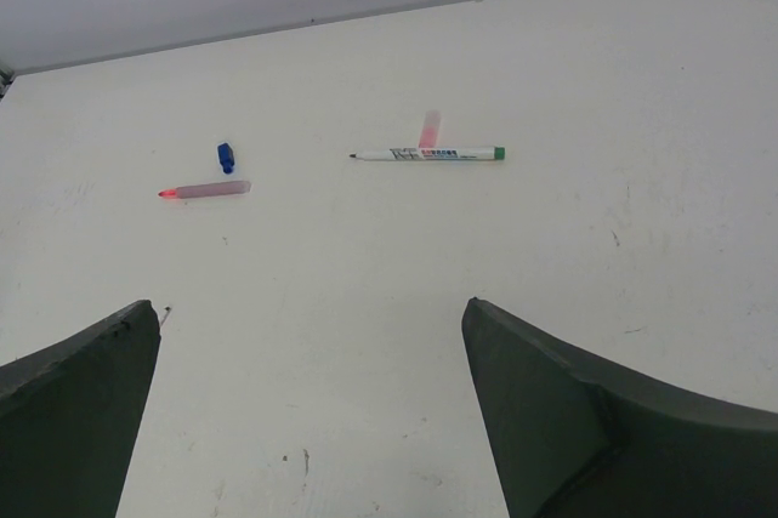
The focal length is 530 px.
Query: Along the image's horizontal, which way should someone push the white pen located at 416,154 to move it toward the blue cap located at 223,147, right or left?
Result: Left.
Query: If I poke the right side of the blue cap located at 223,147, as seen in the image, does it move closer to the white pen located at 416,154?
Result: No.
